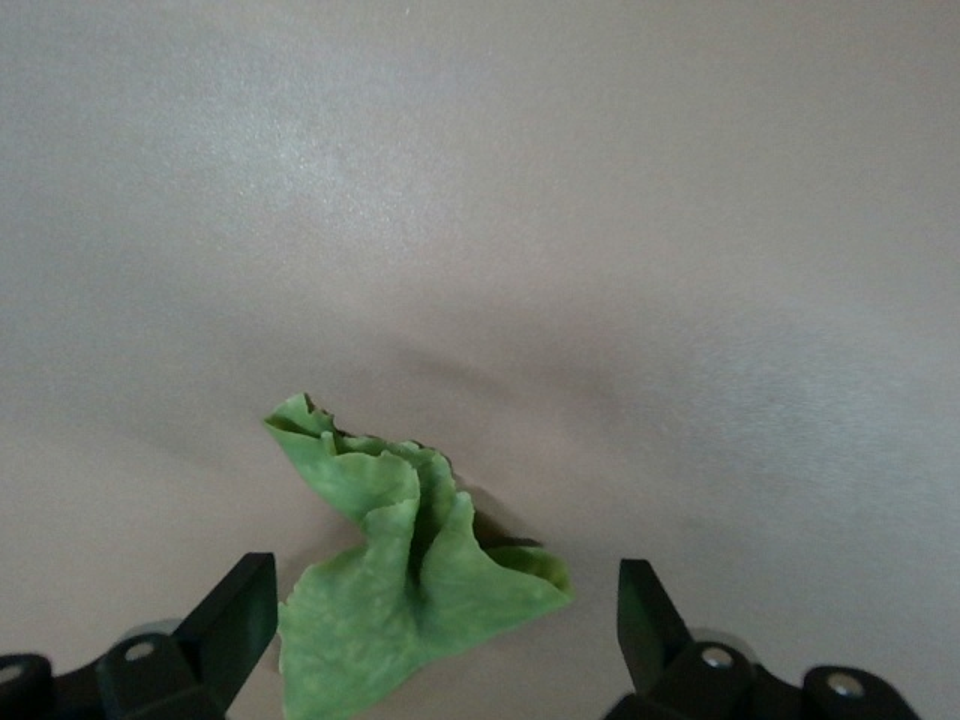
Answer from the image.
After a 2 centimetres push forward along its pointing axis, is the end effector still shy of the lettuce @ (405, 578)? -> yep
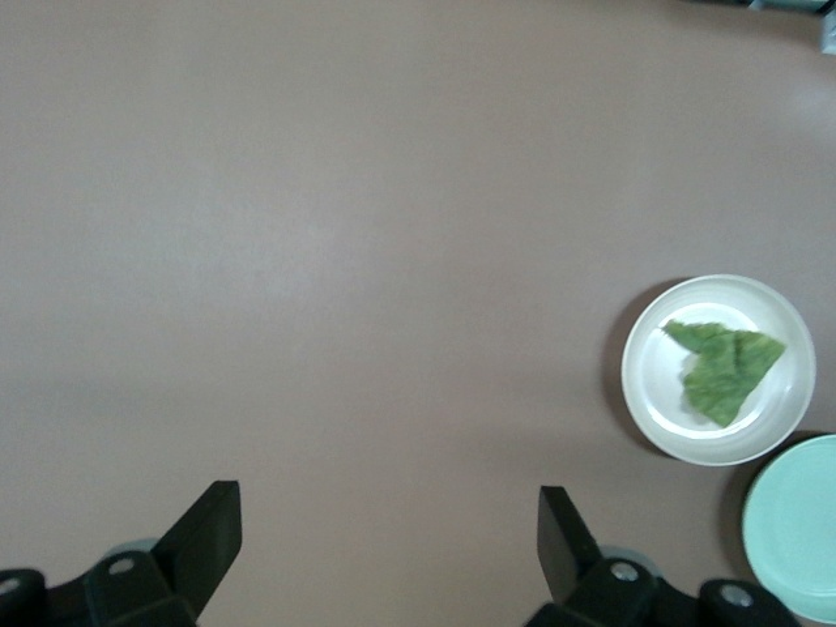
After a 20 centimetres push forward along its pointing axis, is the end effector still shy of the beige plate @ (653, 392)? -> yep
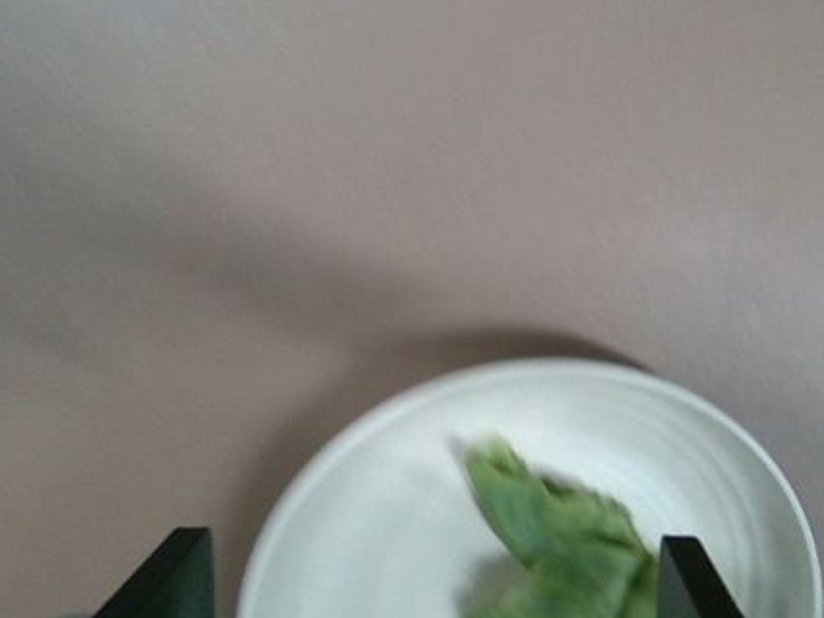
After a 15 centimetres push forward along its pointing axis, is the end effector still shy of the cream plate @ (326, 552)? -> nope
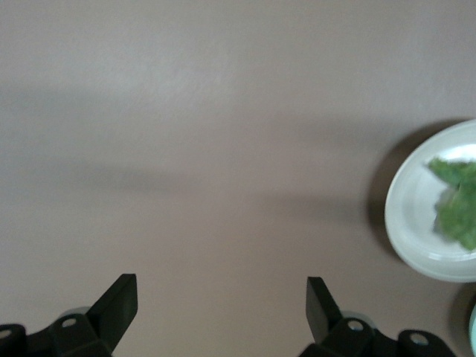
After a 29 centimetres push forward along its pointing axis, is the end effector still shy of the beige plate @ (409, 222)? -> nope
